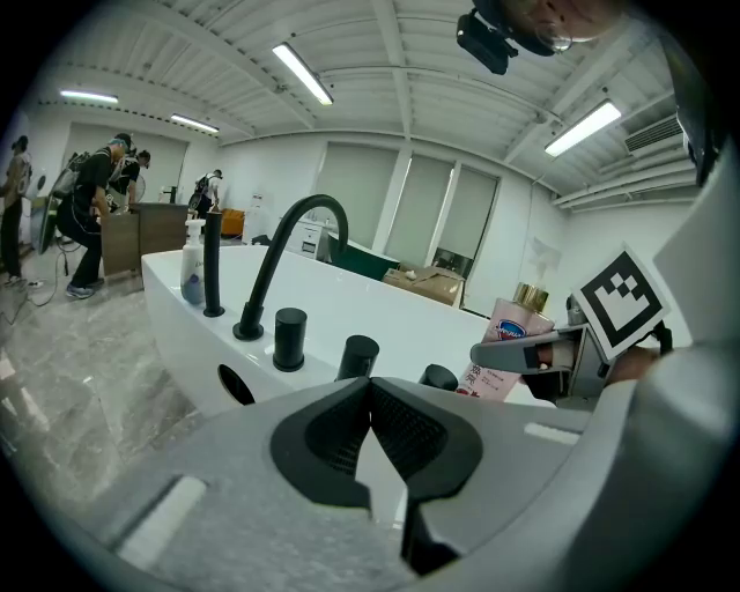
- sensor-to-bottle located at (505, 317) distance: 0.16 m.
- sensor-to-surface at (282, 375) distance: 0.22 m.
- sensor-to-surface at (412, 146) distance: 2.58 m.
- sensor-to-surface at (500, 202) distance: 2.43 m.
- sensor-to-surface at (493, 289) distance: 2.78 m.
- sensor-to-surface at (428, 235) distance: 3.00 m.
